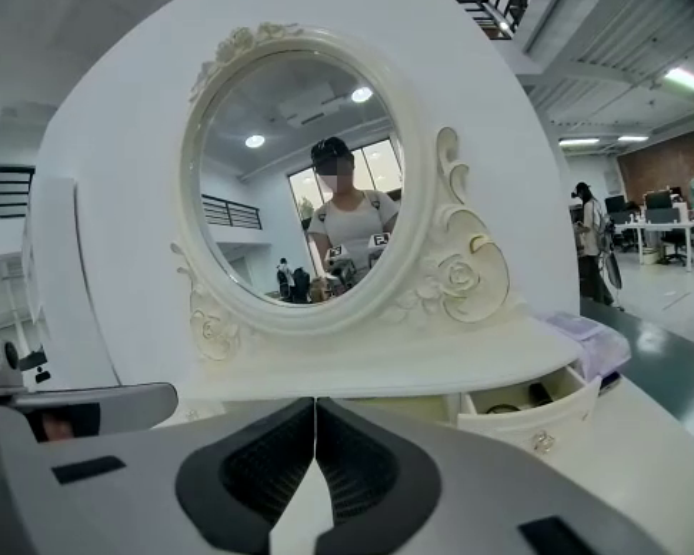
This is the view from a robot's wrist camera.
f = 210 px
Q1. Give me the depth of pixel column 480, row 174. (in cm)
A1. About 31.0 cm.

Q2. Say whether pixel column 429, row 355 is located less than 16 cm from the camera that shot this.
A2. No.

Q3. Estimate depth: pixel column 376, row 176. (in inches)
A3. About 13.9 in.

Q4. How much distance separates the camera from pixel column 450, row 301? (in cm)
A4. About 32.8 cm.

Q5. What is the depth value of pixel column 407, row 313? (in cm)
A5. About 35.0 cm.

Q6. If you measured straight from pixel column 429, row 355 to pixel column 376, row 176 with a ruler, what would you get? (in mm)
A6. About 299 mm.

